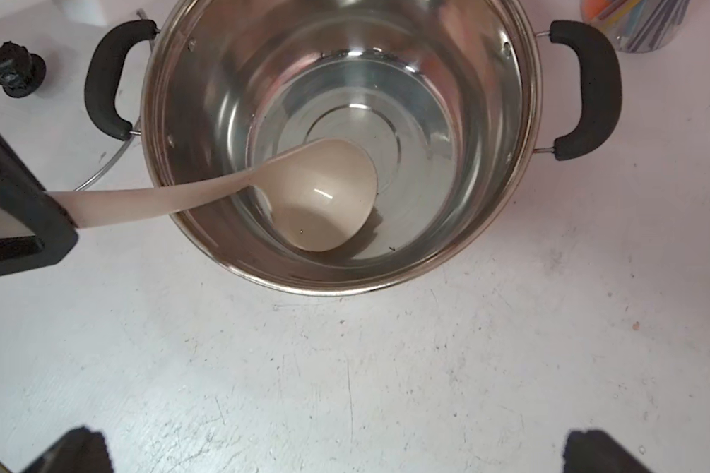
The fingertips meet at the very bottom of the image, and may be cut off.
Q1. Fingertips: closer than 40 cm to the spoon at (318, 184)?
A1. yes

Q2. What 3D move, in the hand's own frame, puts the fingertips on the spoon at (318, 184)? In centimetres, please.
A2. 2.3 cm to the left, 7.6 cm down, 27.2 cm forward

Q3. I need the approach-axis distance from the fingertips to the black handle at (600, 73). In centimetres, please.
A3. 22.3 cm

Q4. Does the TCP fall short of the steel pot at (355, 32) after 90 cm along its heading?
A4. no

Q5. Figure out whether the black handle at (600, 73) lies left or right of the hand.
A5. right

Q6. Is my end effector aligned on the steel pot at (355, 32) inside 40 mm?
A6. yes

